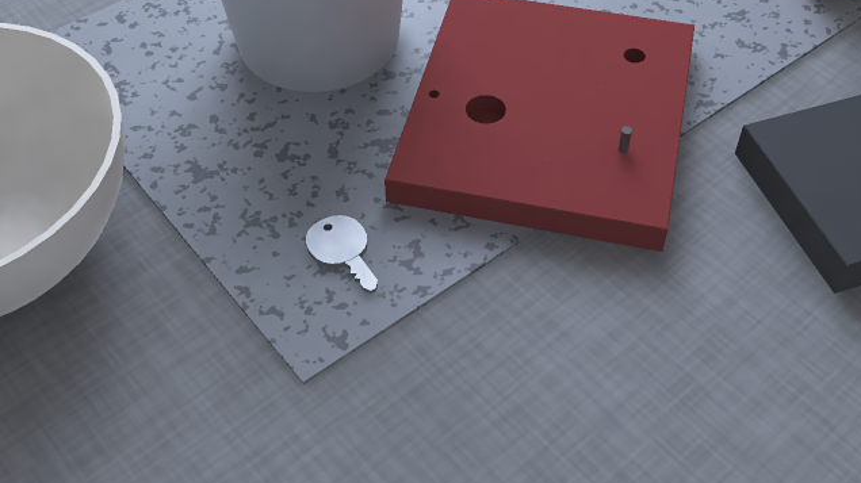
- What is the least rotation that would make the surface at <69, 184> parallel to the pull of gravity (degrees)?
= 51
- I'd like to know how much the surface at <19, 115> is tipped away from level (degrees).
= 51
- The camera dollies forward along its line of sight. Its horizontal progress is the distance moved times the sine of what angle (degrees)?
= 38
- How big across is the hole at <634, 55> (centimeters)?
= 1.0
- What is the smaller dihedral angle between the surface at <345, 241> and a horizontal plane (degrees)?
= 0
